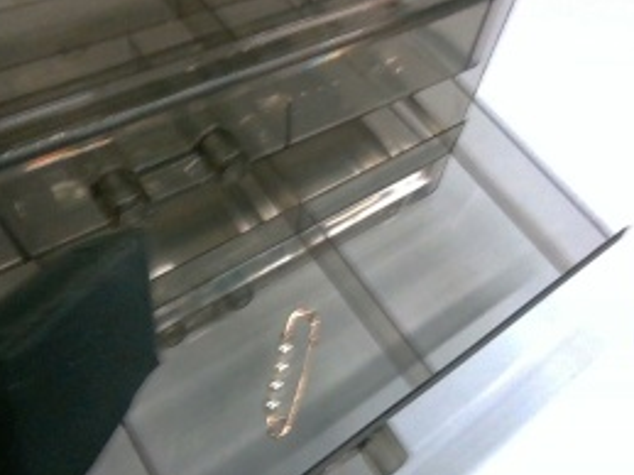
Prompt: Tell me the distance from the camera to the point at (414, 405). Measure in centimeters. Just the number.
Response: 18.9

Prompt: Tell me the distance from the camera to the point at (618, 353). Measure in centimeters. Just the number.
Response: 20.6

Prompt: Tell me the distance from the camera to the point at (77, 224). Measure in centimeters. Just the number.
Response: 12.6

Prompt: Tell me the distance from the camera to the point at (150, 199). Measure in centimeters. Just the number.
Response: 12.3

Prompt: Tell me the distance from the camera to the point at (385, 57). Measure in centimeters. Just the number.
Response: 14.8

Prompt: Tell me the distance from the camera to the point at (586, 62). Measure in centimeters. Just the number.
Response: 30.7

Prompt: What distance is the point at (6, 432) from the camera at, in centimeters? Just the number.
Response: 6.0

